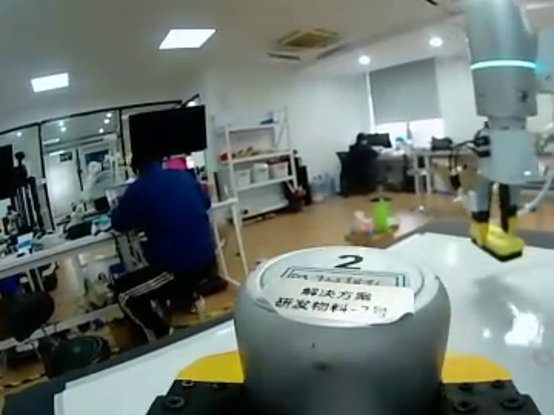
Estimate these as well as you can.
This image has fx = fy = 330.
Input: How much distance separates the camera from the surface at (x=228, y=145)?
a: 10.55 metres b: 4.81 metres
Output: b
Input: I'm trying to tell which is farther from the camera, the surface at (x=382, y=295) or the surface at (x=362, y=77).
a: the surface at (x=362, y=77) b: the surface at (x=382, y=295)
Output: a
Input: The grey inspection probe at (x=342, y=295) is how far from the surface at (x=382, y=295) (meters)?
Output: 0.01 metres
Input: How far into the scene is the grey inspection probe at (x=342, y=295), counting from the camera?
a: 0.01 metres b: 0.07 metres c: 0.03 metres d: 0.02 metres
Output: b
